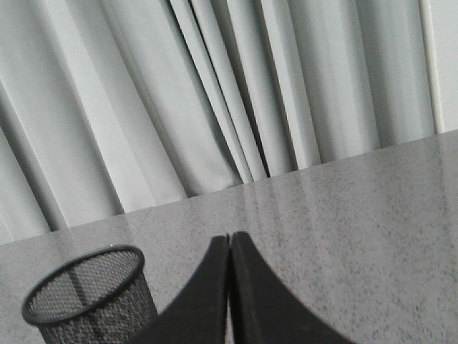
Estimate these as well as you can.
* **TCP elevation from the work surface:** 16 cm
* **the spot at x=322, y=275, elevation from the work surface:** 0 cm
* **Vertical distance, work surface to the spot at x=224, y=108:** 15 cm
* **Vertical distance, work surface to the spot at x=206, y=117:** 14 cm
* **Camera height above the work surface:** 22 cm
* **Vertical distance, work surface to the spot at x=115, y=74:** 26 cm
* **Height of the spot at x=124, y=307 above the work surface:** 8 cm
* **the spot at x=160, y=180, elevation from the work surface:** 5 cm
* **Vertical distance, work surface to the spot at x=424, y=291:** 0 cm
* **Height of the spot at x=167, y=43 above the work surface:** 29 cm
